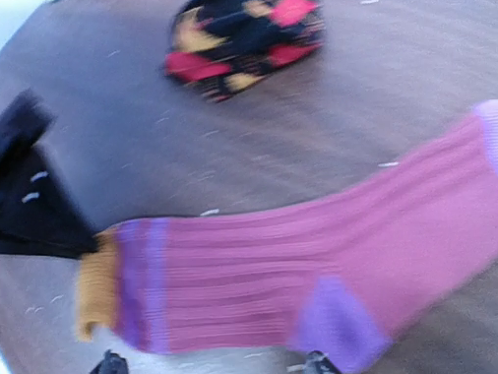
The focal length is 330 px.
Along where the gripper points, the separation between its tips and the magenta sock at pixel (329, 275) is 6.6 centimetres.
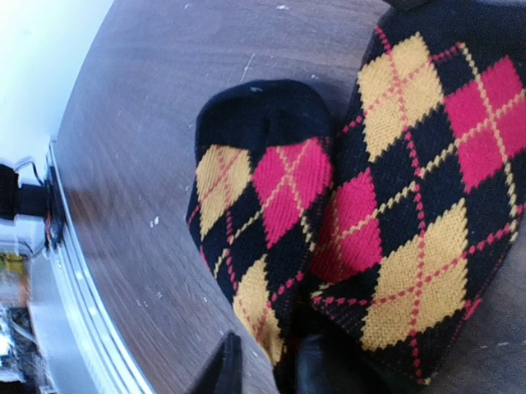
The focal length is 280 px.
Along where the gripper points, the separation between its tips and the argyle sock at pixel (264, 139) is 5.6 centimetres.
